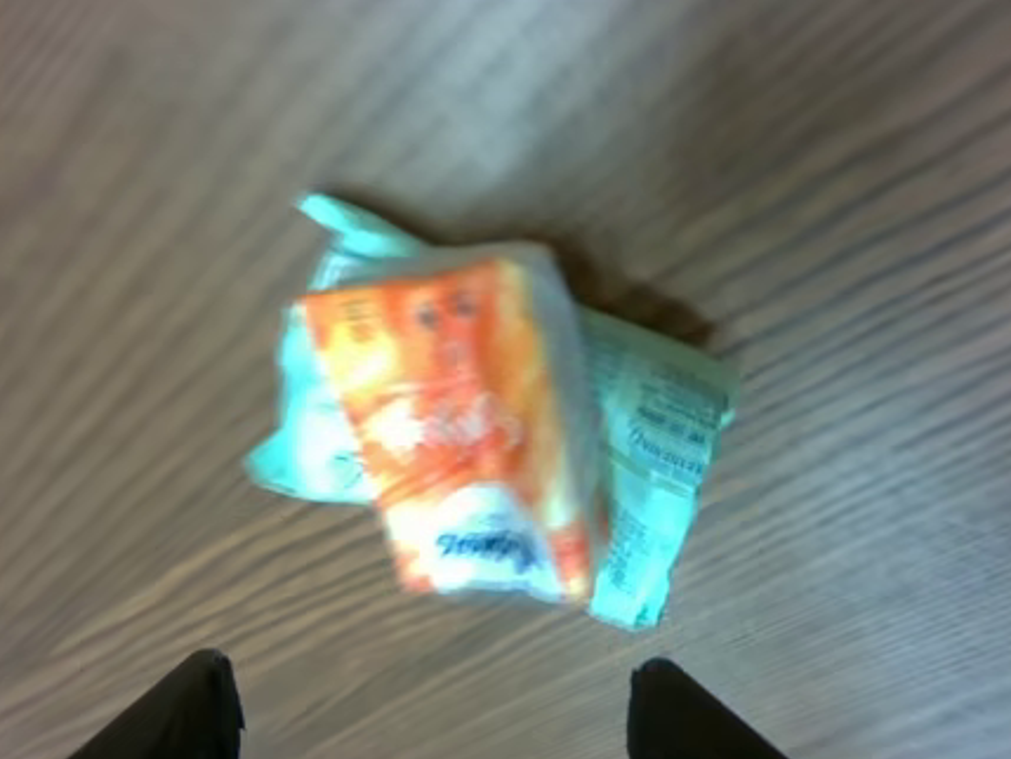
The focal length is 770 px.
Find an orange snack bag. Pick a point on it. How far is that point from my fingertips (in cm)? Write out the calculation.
Where the fingertips would meet: at (448, 695), depth ≈ 9.5 cm
Orange snack bag: at (448, 342), depth ≈ 15.2 cm
Forward = object depth − fingertip depth = 15.2 − 9.5 = 5.7 cm
Right of the fingertips ≈ 0.0 cm
Down from the fingertips ≈ -4.9 cm
Straight-line distance = √(forward² + right² + down²) = √(5.7² + 0.0² + (-4.9)²) = 7.5 cm
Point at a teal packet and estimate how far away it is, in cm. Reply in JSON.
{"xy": [663, 390], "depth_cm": 16.5}
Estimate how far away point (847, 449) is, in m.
0.196
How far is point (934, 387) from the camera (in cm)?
18.5
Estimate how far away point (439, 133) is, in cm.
18.2
